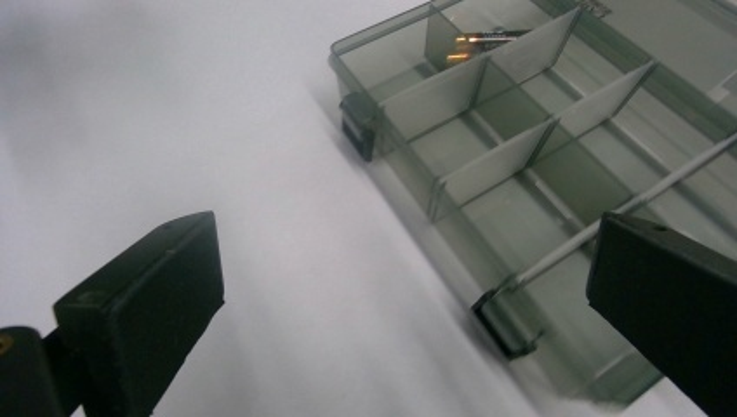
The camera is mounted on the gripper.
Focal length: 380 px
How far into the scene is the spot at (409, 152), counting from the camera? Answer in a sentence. The spot at (409, 152) sits about 16.6 centimetres away.
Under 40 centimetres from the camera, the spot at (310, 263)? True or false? true
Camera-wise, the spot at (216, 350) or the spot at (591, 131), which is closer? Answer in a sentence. The spot at (216, 350) sits closer.
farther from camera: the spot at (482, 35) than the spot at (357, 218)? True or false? true
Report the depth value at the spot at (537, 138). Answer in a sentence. Its depth is about 17.4 centimetres.
